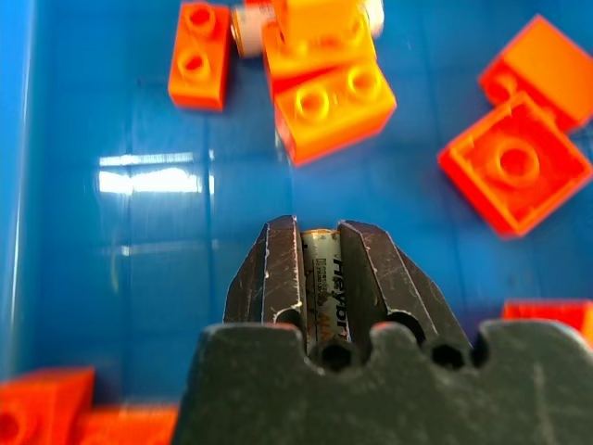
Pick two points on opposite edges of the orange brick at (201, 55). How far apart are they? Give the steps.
Real size ≈ 1.7 cm
Opposite edges: (173, 52), (228, 59)
Size in the image = √((228 − 173)² + (59 − 52)²) = 55 px
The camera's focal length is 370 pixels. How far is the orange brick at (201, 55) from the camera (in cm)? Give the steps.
Depth = focal length × real size / size in the image = 370 × 1.7 / 55 = 11.4 cm
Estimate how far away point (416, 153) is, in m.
0.117
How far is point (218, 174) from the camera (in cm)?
11.4
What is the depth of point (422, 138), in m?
0.119
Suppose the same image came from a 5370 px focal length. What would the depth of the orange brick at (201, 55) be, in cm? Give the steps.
Depth = focal length × real size / size in the image = 5370 × 1.7 / 55 = 166.0 cm
